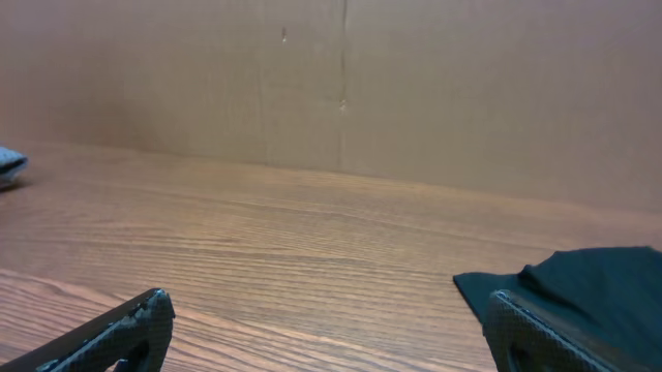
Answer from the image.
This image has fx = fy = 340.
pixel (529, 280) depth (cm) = 36.9
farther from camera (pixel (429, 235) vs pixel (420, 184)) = pixel (420, 184)
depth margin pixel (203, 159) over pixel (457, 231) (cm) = 21.3
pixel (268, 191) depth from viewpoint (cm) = 56.7
